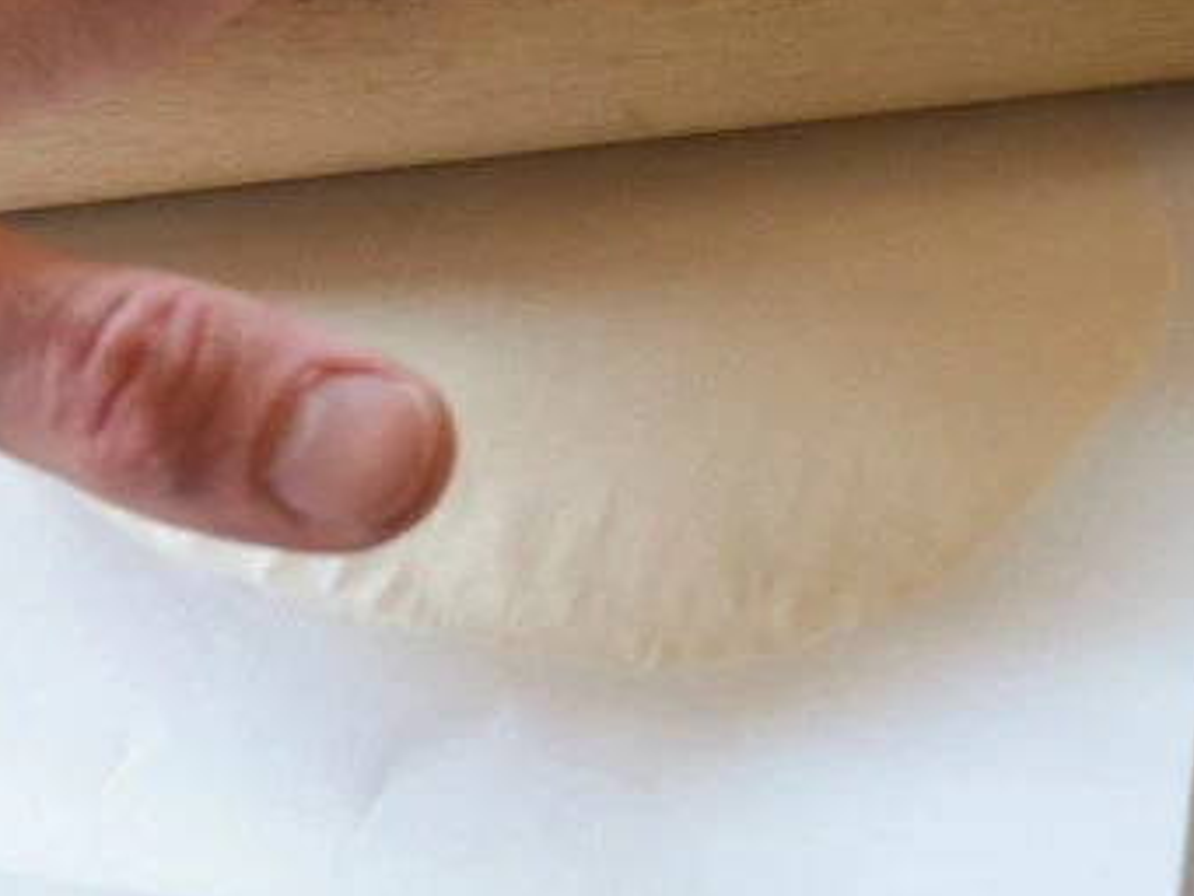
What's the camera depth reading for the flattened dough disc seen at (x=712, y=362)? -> 44.3 cm
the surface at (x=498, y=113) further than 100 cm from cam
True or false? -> false
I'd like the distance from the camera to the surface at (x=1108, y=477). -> 43.3 cm
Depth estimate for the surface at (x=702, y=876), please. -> 40.4 cm
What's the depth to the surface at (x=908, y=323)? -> 44.6 cm
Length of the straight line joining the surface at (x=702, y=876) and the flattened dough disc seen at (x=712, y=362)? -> 6.8 cm
